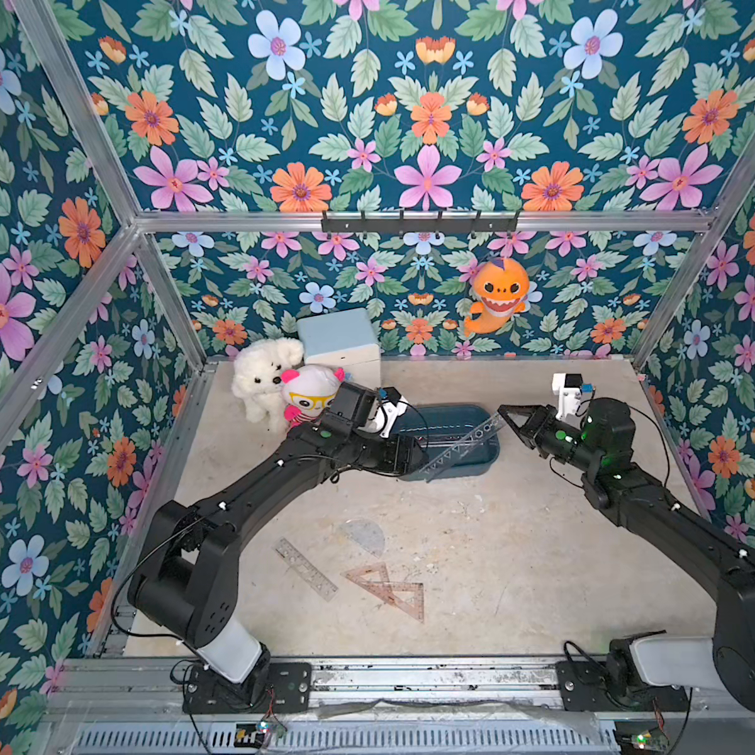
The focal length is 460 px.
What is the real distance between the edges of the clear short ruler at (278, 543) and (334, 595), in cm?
15.0
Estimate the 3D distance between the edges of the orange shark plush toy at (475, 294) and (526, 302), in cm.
11.2
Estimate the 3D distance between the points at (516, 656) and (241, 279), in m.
0.969
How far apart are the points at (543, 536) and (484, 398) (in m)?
0.369
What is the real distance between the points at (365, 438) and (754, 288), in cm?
79.4
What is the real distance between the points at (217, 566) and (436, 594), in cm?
52.0
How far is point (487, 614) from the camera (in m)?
0.829
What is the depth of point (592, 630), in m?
0.813
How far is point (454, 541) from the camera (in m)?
0.919
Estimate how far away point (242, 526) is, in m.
0.483
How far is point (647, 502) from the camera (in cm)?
58.8
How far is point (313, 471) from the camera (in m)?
0.599
